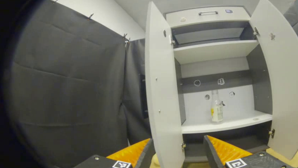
[INFO] Euclidean distance the bottle seen at (216, 111) to the spot at (229, 62): 45 cm
[INFO] the spot at (227, 12) depth (from camera): 43 cm
[INFO] the spot at (112, 22)–the open cabinet seen at (211, 16) distance: 223 cm
[INFO] the bottle seen at (216, 111) or the spot at (127, 93) farther away: the spot at (127, 93)
